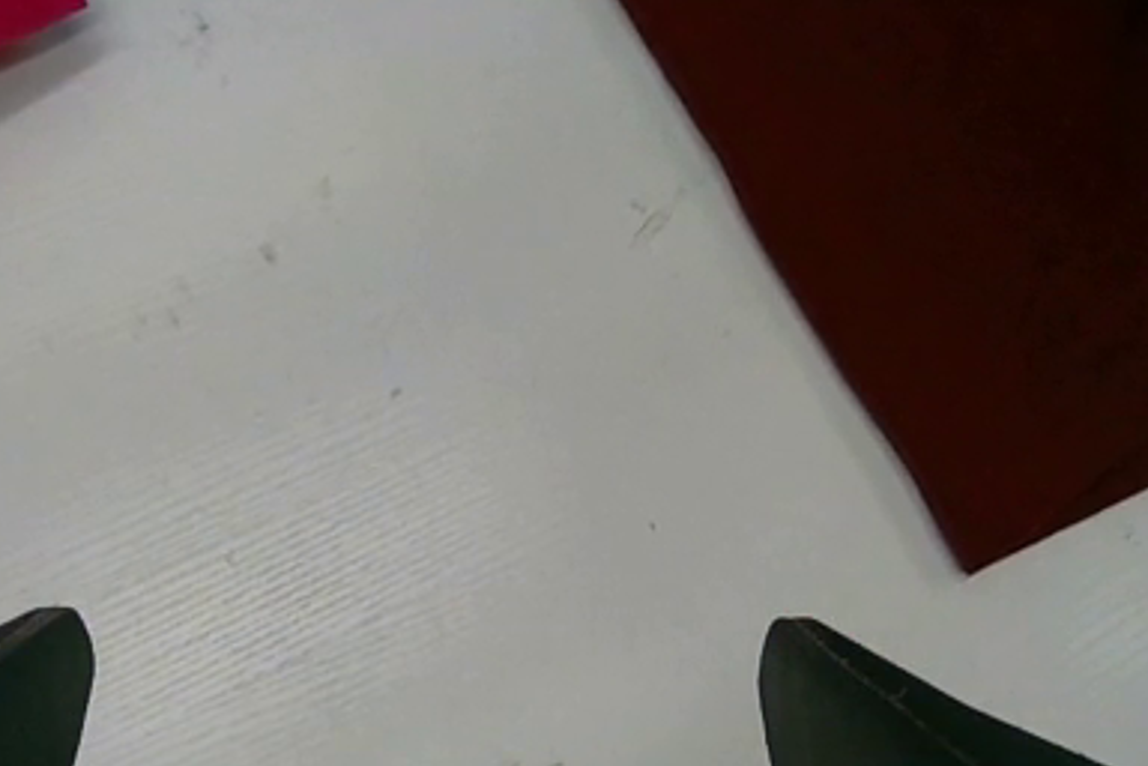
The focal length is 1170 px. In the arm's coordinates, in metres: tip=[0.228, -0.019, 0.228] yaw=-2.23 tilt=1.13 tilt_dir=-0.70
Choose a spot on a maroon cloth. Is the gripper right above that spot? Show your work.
Maroon cloth: at (940, 1)
Where the gripper would land: (381, 732)
Gap right in the picture ~ 0.196 m
Gap up in the picture ~ 0.262 m
Picture right, in the arm's axes = (cos(yaw), sin(yaw)) = (cos(-2.23), sin(-2.23)) = (-0.612, -0.790)
Picture up, in the arm's axes = (-sin(yaw), cos(yaw)) = (0.790, -0.612)
Move = gap right * picture right + gap up * picture up = 0.196 * (-0.612, -0.790) + 0.262 * (0.790, -0.612) = (0.087, -0.315) m
New position = tip + move = (0.228, -0.019) + (0.087, -0.315) = (0.315, -0.334) m
Length of the move = sqrt(0.087**2 + (-0.315)**2) = 0.327 m
Lined up (within 0.02 m)? 0.327 >= 0.02, so no
